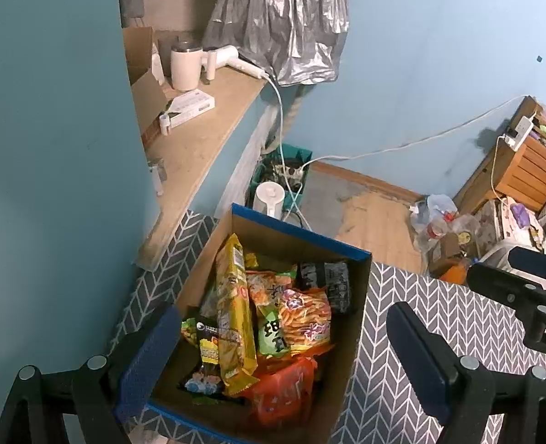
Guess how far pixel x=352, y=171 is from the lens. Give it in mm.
Pixel x=352, y=171 sits about 1565 mm away.

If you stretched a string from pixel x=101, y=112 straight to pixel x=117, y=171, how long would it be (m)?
Just about 0.087 m.

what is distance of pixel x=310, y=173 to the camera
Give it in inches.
63.2 in from the camera.

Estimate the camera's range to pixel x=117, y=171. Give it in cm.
Approximately 31.2 cm.

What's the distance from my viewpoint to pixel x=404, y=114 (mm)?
Approximately 1195 mm.

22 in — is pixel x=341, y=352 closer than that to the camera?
yes

